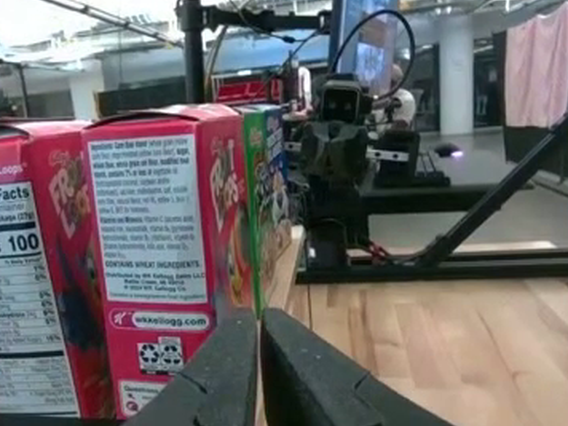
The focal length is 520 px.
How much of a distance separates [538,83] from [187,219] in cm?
541.6

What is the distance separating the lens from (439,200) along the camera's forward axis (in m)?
1.148

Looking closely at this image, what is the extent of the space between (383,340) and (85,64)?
201.95 inches

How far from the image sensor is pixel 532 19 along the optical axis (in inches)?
191.91

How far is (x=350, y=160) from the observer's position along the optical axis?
0.608 metres

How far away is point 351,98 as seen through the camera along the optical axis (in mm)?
646

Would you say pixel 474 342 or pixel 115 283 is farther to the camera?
pixel 474 342

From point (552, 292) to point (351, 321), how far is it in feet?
0.859

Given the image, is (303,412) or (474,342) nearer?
(303,412)

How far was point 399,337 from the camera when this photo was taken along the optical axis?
0.598 metres

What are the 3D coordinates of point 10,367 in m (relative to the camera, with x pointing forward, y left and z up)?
(0.178, 0.102, -0.058)

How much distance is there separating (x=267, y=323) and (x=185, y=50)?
50.09 inches

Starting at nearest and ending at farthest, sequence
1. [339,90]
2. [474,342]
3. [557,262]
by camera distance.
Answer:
[474,342], [339,90], [557,262]

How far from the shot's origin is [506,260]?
31.80 inches

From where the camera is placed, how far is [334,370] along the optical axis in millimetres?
76

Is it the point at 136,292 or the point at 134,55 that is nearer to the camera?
the point at 136,292

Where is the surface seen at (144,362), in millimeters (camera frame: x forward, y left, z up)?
(173, 49, -52)

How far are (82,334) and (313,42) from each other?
130.0 centimetres

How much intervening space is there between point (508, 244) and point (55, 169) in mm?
838

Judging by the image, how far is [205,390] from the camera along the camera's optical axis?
0.220 ft

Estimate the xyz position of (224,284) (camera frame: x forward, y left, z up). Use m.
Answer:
(0.179, 0.021, -0.025)

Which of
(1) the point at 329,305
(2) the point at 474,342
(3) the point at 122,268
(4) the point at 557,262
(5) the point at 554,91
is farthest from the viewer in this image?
(5) the point at 554,91

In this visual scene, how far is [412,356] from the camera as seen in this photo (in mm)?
555
